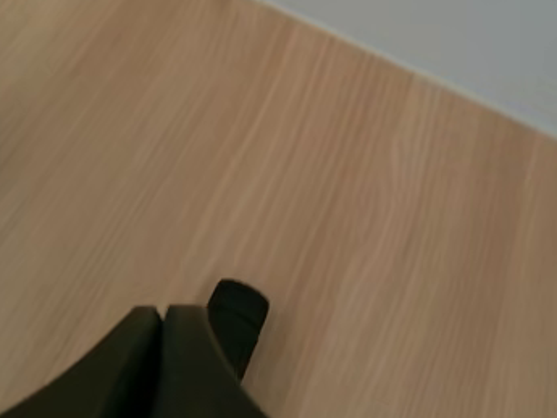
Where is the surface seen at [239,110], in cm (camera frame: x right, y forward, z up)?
(-2.2, 35.2, 5.6)

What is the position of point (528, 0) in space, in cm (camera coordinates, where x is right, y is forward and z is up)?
(13.0, 32.6, 10.9)

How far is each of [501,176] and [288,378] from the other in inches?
7.13

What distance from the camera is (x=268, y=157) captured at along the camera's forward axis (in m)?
0.344

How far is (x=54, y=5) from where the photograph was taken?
1.150ft

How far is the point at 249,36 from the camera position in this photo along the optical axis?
14.85 inches

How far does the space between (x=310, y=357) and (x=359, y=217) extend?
0.269ft

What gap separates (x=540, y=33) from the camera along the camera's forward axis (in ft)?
1.116

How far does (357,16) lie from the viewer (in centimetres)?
37.6

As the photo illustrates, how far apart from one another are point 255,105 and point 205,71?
3.6cm

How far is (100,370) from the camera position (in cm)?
8.5

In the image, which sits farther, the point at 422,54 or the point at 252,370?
the point at 422,54

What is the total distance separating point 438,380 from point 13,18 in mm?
298

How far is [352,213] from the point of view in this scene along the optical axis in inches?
13.50

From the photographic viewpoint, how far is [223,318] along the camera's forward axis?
0.932 feet

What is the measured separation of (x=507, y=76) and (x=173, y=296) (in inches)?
9.20

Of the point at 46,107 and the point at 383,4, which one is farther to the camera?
the point at 383,4

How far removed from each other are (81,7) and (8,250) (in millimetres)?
156

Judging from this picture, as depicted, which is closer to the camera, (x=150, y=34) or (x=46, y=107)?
(x=46, y=107)

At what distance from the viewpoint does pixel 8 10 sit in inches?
13.45

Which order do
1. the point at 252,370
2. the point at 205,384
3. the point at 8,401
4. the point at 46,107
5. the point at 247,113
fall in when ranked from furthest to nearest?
1. the point at 247,113
2. the point at 46,107
3. the point at 252,370
4. the point at 8,401
5. the point at 205,384

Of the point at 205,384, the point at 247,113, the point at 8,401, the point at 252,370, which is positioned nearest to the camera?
the point at 205,384

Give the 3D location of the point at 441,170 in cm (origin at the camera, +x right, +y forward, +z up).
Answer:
(9.4, 37.1, 2.3)
